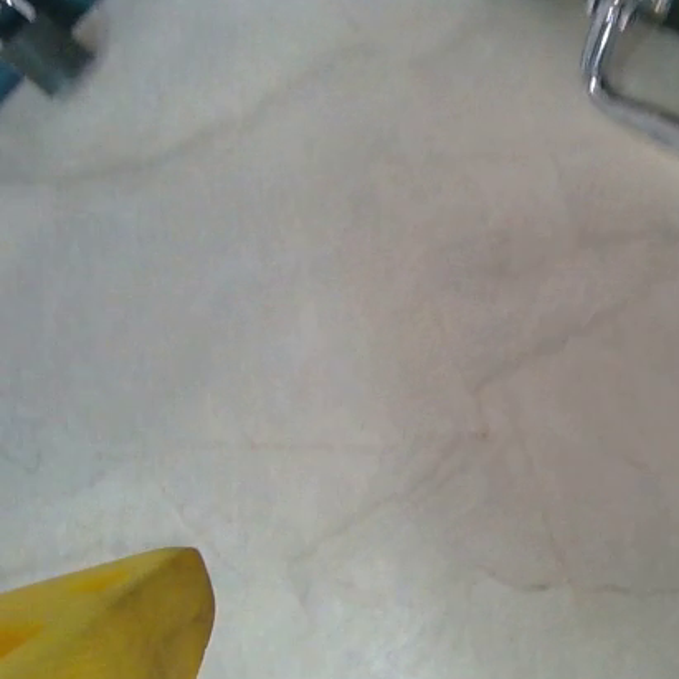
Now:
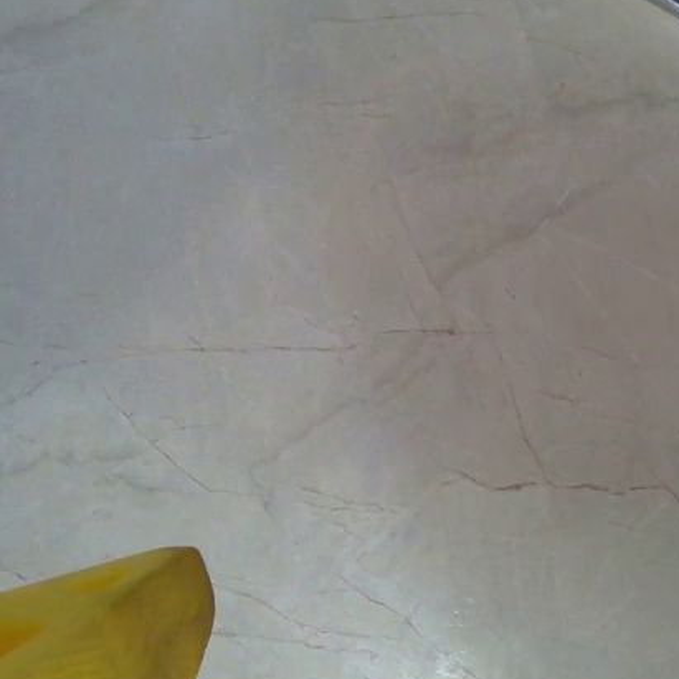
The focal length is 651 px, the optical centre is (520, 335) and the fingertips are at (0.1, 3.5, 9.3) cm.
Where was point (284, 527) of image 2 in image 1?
[318, 621]
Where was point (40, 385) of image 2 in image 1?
[101, 476]
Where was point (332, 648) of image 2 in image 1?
out of view
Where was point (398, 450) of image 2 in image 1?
[431, 547]
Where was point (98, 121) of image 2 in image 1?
[178, 241]
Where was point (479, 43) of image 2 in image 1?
[516, 182]
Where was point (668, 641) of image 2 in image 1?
out of view
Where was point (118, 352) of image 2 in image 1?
[175, 447]
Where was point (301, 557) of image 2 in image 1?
[332, 652]
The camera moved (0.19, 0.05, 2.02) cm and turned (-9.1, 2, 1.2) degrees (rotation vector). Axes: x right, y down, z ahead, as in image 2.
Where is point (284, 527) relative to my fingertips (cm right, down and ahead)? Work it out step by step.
In image 1: (318, 621)
Lens distortion: small
Corrected for the turn = (318, 621) rotated by (9.1, -2, -1.2) degrees = (309, 511)
Disparity in x = 309 - 284 = 25 px
Pixels from centre = 309 - 520 = -211 px
Depth = (focal length · move right - pixels from centre · move ahead) / disparity = (651 · 0.19 - (-211) · 2.02) / 25 = (123.69 - (-426.22)) / 25 = 549.91 / 25 = 22.0 cm
Right of the camera = (x - centre x) · depth / focal length = (284 - 520) · 22.0 / 651 = -8.0 cm
Down from the camera = (y - centre y) · depth / focal length = (527 - 335) · 22.0 / 651 = 6.5 cm
Offset = (right, down, depth) - fingertips = (-8.0, 6.5, 22.0) - (0.1, 3.5, 9.3) = (-8.1, 3.0, 12.7) cm
Between the fingers? no
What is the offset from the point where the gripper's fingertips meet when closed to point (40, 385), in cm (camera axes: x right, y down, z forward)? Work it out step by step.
In image 1: (101, 476)
Lens distortion: small
Corrected for the turn = (101, 476) rotated by (9.1, -2, -1.2) degrees = (80, 381)
Disparity in x = 80 - 40 = 40 px
Pixels from centre = 80 - 520 = -440 px
Depth = (focal length · move right - pixels from centre · move ahead) / disparity = (651 · 0.19 - (-440) · 2.02) / 40 = (123.69 - (-888.8)) / 40 = 1012.49 / 40 = 25.3 cm
Right of the camera ≈ -18.9 cm
Down from the camera ≈ 2.0 cm
Offset = (right, down, depth) - fingertips = (-18.9, 2.0, 25.3) - (0.1, 3.5, 9.3) = (-19.0, -1.5, 16.0) cm
Between the fingers? no
